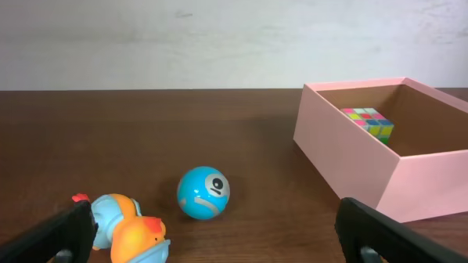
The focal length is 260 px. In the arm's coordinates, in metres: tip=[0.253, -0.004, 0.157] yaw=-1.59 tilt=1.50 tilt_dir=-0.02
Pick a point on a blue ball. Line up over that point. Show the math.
Blue ball: pixel (203, 187)
Where the gripper would land: below the picture
Error right in the picture ~ -0.012 m
Error up in the picture ~ 0.127 m
Picture right, in the arm's axes = (cos(yaw), sin(yaw)) = (cos(-1.59), sin(-1.59)) = (-0.019, -1.000)
Picture up, in the arm's axes = (-sin(yaw), cos(yaw)) = (1.000, -0.019)
Move = error right * picture right + error up * picture up = -0.012 * (-0.019, -1.000) + 0.127 * (1.000, -0.019) = (0.127, 0.010) m
Goal = tip + move = (0.253, -0.004) + (0.127, 0.010) = (0.380, 0.006) m
Length of the move = sqrt(0.127**2 + 0.010**2) = 0.127 m
Already lined up (within 0.02 m)? 0.127 >= 0.02, so no
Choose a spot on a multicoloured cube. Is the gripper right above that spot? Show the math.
Multicoloured cube: pixel (368, 118)
Where the gripper would land: below the picture
Error right in the picture ~ 0.229 m
Error up in the picture ~ 0.268 m
Picture right, in the arm's axes = (cos(yaw), sin(yaw)) = (cos(-1.59), sin(-1.59)) = (-0.019, -1.000)
Picture up, in the arm's axes = (-sin(yaw), cos(yaw)) = (1.000, -0.019)
Move = error right * picture right + error up * picture up = 0.229 * (-0.019, -1.000) + 0.268 * (1.000, -0.019) = (0.264, -0.234) m
Goal = tip + move = (0.253, -0.004) + (0.264, -0.234) = (0.517, -0.238) m
Length of the move = sqrt(0.264**2 + (-0.234)**2) = 0.353 m
Lined up (within 0.02 m)? 0.353 >= 0.02, so no
